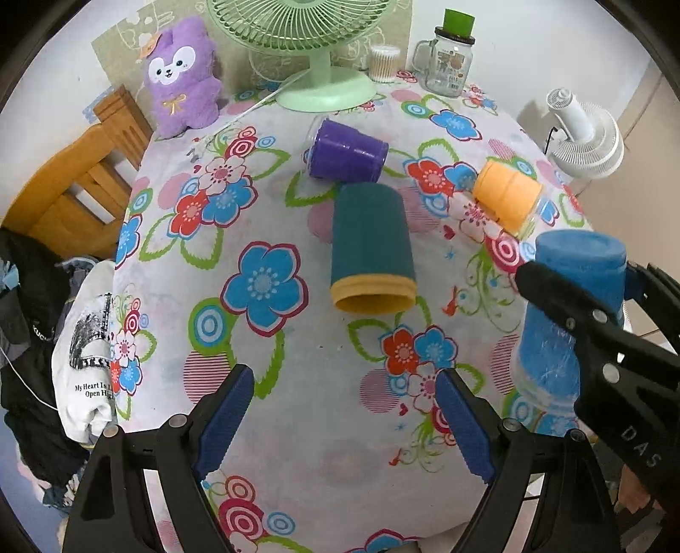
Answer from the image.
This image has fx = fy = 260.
From where the picture was taken, the surface at (x=219, y=283) is about 243 mm away.
Out of the surface at (x=414, y=78) and the surface at (x=418, y=363), closest to the camera is the surface at (x=418, y=363).
Looking at the surface at (x=311, y=325) and the surface at (x=517, y=283), what sits nearer the lens is the surface at (x=517, y=283).
The depth of the surface at (x=310, y=519) is 170 mm.
The image puts the surface at (x=358, y=301) at a depth of 222 mm.
The actual distance between the surface at (x=219, y=283) and the surface at (x=418, y=363) is close to 205 mm.
